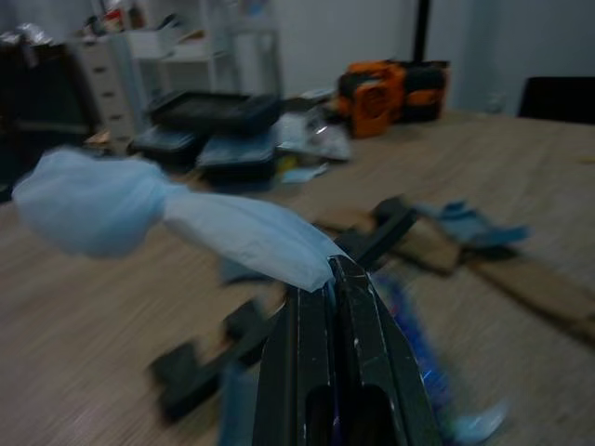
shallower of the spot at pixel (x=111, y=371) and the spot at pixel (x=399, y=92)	The spot at pixel (x=111, y=371)
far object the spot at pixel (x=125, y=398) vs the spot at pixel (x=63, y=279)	The spot at pixel (x=63, y=279)
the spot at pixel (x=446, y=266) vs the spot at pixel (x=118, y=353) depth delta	2.0 inches
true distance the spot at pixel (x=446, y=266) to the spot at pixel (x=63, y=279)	13.7 inches
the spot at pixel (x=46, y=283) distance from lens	13.5 inches
